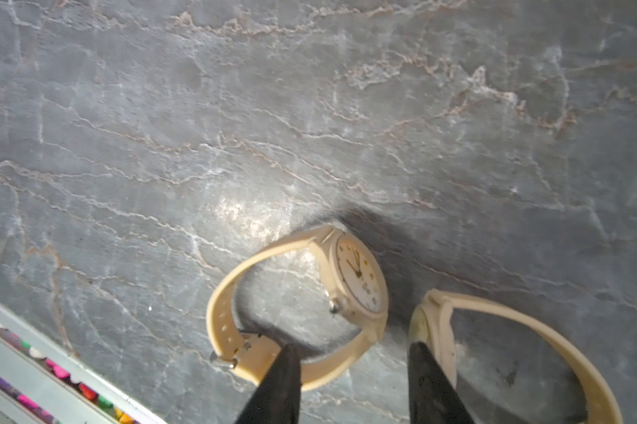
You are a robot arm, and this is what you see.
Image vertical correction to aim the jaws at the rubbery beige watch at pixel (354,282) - up
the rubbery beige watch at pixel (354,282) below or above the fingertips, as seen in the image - above
